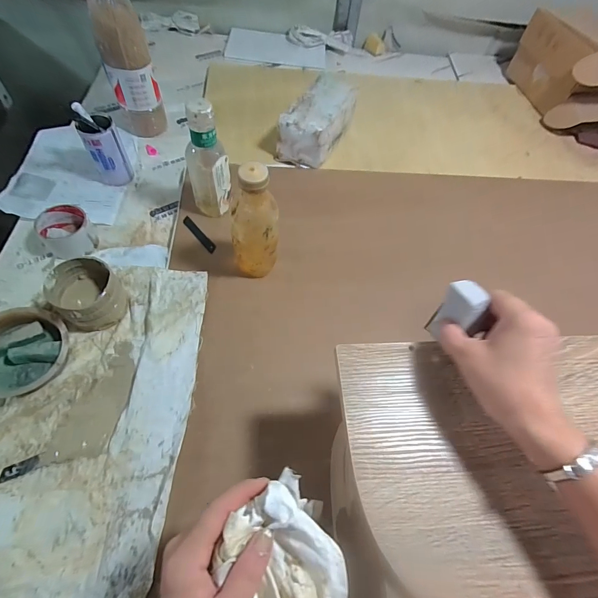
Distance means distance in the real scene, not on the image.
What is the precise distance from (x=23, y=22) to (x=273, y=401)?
1.38 m

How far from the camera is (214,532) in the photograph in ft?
0.82

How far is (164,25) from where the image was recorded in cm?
101.5

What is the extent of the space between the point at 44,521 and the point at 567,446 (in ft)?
1.79

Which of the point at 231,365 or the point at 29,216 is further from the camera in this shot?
the point at 29,216

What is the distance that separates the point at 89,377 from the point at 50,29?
1.23 meters

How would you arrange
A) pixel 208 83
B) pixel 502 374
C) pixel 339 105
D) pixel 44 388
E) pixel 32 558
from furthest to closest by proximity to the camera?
pixel 208 83 → pixel 339 105 → pixel 44 388 → pixel 32 558 → pixel 502 374

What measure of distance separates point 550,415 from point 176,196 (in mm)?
705

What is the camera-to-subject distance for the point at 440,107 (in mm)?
954

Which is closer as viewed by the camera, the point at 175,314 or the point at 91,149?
the point at 175,314

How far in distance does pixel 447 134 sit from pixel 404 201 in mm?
284

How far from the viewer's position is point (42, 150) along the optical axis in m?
0.72

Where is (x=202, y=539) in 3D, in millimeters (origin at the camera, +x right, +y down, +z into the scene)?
(-69, 171, 246)

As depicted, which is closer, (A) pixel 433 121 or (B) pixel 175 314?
(B) pixel 175 314

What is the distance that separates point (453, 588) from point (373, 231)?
627 millimetres

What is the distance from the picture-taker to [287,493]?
25.8 centimetres

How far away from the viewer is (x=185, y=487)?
424 millimetres

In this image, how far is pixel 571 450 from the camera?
9.60 inches

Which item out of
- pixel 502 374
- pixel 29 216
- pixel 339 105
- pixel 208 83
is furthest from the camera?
pixel 208 83

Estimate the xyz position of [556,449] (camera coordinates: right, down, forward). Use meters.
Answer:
(0.183, 0.107, 0.246)

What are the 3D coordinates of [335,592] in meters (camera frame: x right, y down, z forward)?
(0.025, 0.205, 0.242)

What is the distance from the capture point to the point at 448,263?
2.415 ft

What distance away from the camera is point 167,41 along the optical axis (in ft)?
3.28
